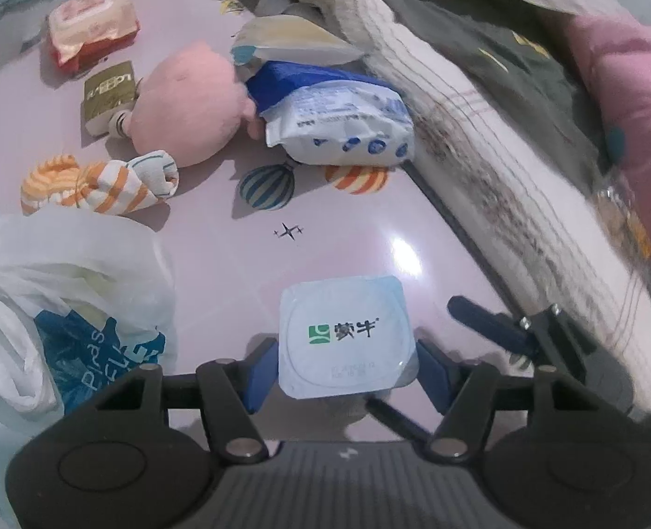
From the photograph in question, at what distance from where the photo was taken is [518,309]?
236 millimetres

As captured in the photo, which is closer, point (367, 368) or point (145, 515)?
point (145, 515)

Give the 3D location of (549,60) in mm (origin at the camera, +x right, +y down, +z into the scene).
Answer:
(309, -289, 349)

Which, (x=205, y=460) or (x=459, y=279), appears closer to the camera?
(x=205, y=460)

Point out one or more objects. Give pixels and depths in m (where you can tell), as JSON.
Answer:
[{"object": "pink table", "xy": [344, 246], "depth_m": 0.232}, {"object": "strawberry yogurt cup", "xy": [346, 336], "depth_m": 0.135}, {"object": "gold packet", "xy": [108, 94], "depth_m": 0.233}, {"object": "pink plush doll", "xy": [186, 101], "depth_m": 0.198}, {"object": "striped blanket", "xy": [507, 171], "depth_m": 0.240}, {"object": "red wipes pack", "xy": [92, 31]}]

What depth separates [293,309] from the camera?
0.464 ft

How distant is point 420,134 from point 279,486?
0.27 m

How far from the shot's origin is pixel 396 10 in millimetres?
293

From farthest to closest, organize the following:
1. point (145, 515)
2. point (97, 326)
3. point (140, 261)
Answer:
point (140, 261), point (97, 326), point (145, 515)

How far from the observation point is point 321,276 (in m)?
0.22

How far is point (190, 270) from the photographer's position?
21.1 centimetres

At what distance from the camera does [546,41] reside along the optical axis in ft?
1.26

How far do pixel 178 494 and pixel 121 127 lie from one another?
0.26m

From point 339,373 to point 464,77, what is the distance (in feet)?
0.91

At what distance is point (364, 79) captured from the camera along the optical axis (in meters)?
0.23

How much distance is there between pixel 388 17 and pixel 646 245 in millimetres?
334

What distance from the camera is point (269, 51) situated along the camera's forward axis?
0.702ft

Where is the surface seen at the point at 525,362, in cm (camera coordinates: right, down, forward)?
(14.9, 7.4, 22.1)
